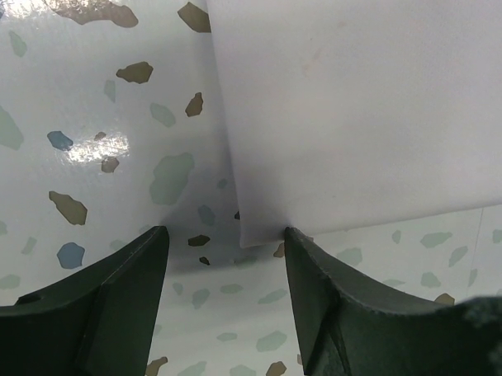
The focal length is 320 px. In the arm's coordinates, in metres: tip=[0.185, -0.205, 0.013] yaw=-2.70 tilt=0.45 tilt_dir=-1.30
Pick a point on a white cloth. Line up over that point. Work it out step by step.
White cloth: pixel (362, 86)
Spot straight below the gripper: (224, 227)
Gap right in the image ≈ 0.056 m
Gap up in the image ≈ 0.065 m
Image right, in the arm's axes = (cos(yaw), sin(yaw)) = (cos(-2.70), sin(-2.70)) = (-0.904, -0.427)
Image up, in the arm's axes = (-sin(yaw), cos(yaw)) = (0.427, -0.904)
Move = gap right * image right + gap up * image up = 0.056 * (-0.904, -0.427) + 0.065 * (0.427, -0.904) = (-0.023, -0.083) m
New position = tip + move = (0.185, -0.205) + (-0.023, -0.083) = (0.162, -0.288) m
Length of the move = sqrt((-0.023)^2 + (-0.083)^2) = 0.086 m
Lined up before the move (within 0.02 m)? 0.086 >= 0.02, so no
